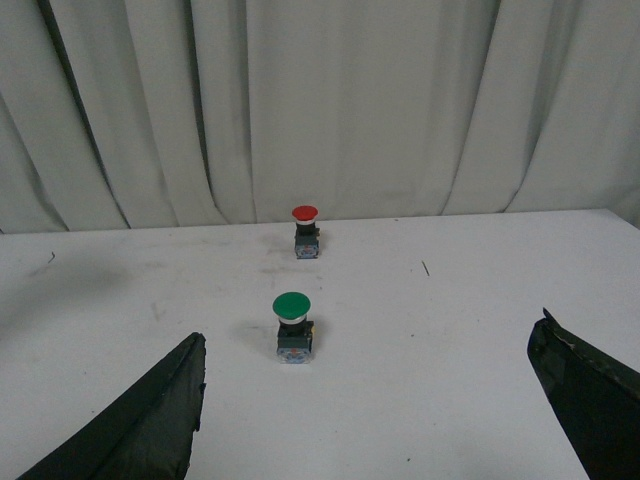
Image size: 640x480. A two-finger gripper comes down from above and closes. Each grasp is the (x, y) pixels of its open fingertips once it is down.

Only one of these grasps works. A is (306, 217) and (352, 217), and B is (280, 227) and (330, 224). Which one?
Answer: B

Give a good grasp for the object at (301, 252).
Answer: [[287, 228], [325, 230]]

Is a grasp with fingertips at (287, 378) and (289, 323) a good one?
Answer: No

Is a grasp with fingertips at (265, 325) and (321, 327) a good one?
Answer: Yes

